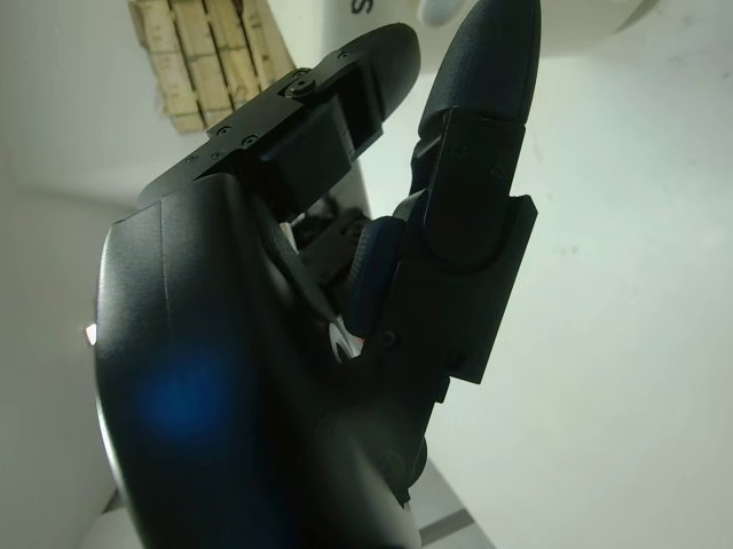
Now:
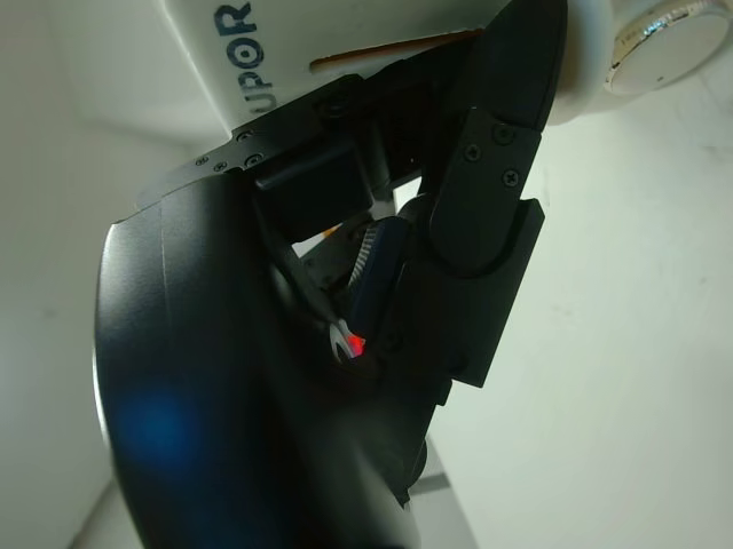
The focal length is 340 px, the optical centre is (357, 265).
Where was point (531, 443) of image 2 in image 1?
[607, 373]
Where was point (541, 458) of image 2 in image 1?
[619, 384]
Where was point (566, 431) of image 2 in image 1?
[643, 341]
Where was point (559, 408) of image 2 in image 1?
[633, 322]
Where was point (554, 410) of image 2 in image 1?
[629, 325]
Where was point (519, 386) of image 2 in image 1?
[587, 319]
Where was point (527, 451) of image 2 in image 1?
[603, 385]
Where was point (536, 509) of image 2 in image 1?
[619, 447]
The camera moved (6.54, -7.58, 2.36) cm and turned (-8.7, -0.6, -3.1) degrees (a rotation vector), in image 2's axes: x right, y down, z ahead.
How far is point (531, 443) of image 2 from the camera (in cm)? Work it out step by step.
In image 1: (607, 373)
Lens distortion: small
With the camera's turn undone = (607, 373) rotated by (8.7, 0.6, 3.1) degrees = (598, 332)
Disparity in y = 332 - 443 = -111 px
Pixels from centre = 332 - 265 = 67 px
Depth = (focal length * move down - pixels from centre * move ahead) / disparity = (340 * (-7.58) - 67 * 2.36) / (-111) = (-2577.2 - 158.12) / (-111) = -2735.32 / (-111) = 24.6 cm
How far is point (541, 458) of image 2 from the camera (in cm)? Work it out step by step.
In image 1: (619, 384)
Lens distortion: small
With the camera's turn undone = (619, 384) rotated by (8.7, 0.6, 3.1) degrees = (608, 343)
Disparity in y = 343 - 458 = -115 px
Pixels from centre = 343 - 265 = 78 px
Depth = (focal length * move down - pixels from centre * move ahead) / disparity = (340 * (-7.58) - 78 * 2.36) / (-115) = (-2577.2 - 184.08) / (-115) = -2761.28 / (-115) = 24.0 cm
